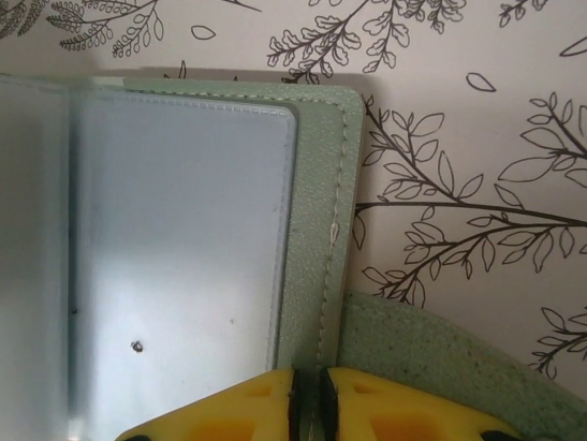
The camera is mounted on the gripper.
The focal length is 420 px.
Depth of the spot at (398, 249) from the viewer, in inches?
about 3.3 in
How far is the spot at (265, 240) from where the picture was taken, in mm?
about 92 mm
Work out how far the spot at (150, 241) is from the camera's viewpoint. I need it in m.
about 0.103 m
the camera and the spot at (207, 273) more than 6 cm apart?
yes
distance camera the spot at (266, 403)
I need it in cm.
about 7.3 cm
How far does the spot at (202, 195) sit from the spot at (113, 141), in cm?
about 2.9 cm
